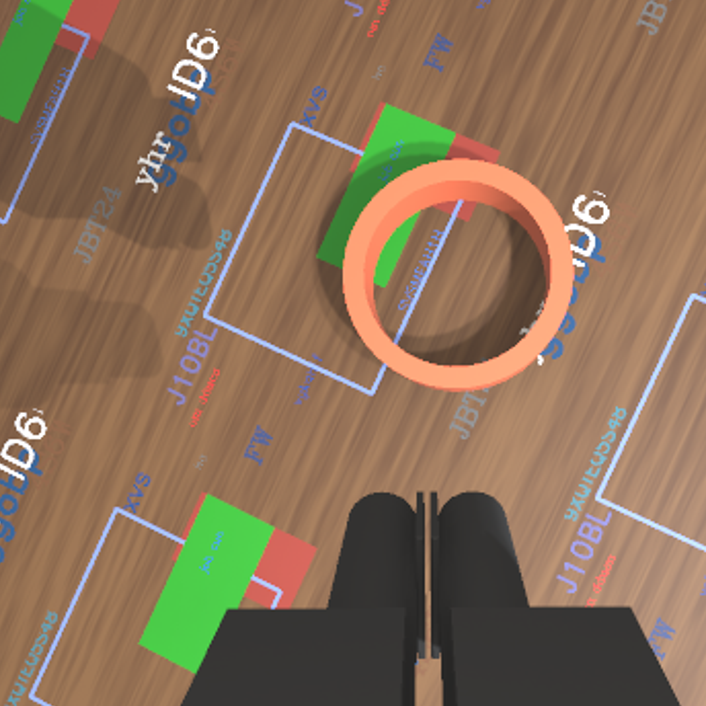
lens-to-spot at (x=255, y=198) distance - 0.322 m.
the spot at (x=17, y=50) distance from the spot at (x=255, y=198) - 0.138 m.
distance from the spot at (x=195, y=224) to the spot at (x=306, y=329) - 0.071 m.
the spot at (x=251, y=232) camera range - 0.320 m.
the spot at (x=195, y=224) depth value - 0.326 m.
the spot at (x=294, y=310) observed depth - 0.312 m.
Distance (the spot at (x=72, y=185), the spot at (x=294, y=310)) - 0.122 m.
